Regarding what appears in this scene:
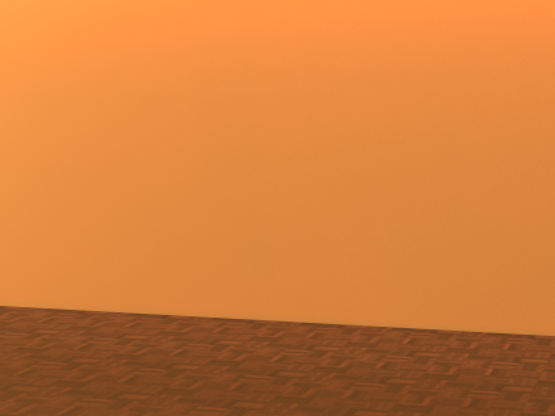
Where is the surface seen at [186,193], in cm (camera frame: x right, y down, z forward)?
(-41, -7, 539)

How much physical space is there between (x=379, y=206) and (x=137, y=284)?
1.23 m

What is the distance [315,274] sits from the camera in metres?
5.22

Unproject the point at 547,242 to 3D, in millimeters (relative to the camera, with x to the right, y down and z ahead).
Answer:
(1138, 147, 4839)

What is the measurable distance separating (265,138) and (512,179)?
1123 mm

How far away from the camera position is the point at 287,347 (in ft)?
15.7

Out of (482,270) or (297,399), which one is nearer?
(297,399)

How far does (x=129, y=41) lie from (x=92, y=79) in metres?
0.26

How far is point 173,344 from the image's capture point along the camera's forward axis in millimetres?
4885

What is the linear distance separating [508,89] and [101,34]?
6.27ft

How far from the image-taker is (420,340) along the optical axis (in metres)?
4.85

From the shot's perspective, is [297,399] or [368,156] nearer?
[297,399]

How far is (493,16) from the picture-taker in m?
4.81

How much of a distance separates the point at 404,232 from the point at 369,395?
3.83 feet

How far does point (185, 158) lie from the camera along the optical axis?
17.6 feet

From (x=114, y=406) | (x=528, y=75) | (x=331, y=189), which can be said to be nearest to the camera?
(x=114, y=406)

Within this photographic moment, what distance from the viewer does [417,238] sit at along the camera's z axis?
16.5 ft

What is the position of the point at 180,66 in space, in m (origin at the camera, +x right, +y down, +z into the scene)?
(-0.44, -0.64, 5.33)

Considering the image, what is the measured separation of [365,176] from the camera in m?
5.09

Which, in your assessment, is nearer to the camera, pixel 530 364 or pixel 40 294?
pixel 530 364

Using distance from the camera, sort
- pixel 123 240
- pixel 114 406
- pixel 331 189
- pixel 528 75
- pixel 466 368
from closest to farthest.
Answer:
pixel 114 406
pixel 466 368
pixel 528 75
pixel 331 189
pixel 123 240

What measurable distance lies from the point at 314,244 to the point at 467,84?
992 millimetres

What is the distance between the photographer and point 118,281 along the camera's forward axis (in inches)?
219
